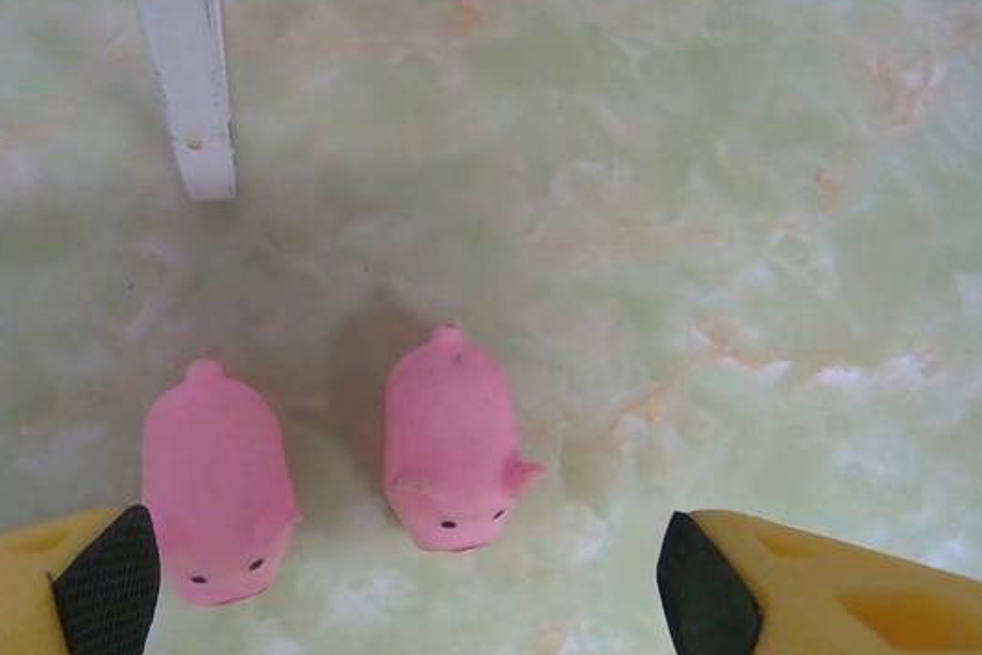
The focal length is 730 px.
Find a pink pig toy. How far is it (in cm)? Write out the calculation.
Pixel: (220, 498)
Opposite edges: (188, 371), (243, 598)
Apparent size = √((243 − 188)² + (598 − 371)²) = 234 px
Physical size ≈ 4.7 cm
Depth = focal length × physical size ÷ apparent size = 730 × 4.7 ÷ 234 = 14.7 cm
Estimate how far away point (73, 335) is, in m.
0.170
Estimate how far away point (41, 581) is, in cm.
6.8
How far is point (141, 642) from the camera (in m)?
0.090
